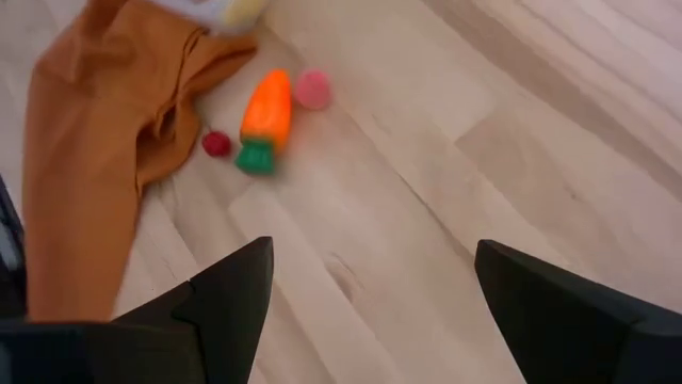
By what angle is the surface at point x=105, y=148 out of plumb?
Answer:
approx. 81°
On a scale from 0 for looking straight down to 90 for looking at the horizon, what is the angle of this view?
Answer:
approx. 17°
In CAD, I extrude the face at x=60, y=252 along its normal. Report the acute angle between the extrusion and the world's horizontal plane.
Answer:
approx. 68°
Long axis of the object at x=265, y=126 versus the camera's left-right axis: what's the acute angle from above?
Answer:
approx. 76°
